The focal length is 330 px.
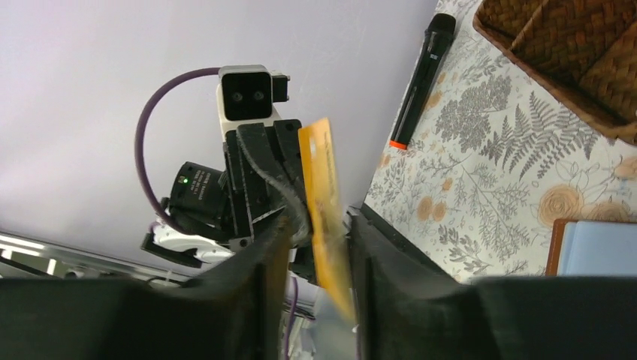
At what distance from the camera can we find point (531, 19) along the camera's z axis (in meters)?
0.265

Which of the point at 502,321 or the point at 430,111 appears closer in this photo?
the point at 502,321

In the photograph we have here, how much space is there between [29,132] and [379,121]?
789mm

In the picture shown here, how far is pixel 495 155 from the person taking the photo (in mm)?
374

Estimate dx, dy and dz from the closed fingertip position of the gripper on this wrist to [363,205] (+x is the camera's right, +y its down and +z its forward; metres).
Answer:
(0.097, 0.030, 0.589)

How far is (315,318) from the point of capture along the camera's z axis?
0.817 m

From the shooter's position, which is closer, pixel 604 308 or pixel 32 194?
pixel 604 308

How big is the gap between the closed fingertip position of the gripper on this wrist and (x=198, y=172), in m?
0.209

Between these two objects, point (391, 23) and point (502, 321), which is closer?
point (502, 321)

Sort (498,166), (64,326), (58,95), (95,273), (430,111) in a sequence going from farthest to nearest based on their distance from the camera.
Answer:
(95,273), (58,95), (430,111), (498,166), (64,326)

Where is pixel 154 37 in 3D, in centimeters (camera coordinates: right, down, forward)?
(-36.1, -31.6, 69.5)

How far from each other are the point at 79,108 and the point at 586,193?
88.4cm

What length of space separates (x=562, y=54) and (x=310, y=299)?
2.484ft

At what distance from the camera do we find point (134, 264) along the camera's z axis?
0.779 metres

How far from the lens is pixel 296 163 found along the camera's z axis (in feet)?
0.752

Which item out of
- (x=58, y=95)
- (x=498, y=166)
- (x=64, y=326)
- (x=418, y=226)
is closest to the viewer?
(x=64, y=326)

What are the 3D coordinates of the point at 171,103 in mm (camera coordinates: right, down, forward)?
(-336, -179, 725)

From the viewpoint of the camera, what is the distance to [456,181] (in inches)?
16.92

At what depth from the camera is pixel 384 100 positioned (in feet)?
2.620

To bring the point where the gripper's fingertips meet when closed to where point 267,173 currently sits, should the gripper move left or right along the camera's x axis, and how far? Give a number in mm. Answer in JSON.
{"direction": "left", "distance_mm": 35}

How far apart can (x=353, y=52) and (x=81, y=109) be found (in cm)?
62.2

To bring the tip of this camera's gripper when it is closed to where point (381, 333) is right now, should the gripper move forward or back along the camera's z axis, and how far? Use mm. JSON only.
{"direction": "back", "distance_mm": 69}

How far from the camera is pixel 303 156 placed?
15.6 cm

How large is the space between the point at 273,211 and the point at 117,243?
2.360 feet

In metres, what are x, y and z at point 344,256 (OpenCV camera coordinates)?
(0.010, 0.033, 0.145)

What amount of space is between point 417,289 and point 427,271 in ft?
0.062

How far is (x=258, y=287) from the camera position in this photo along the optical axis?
0.281ft
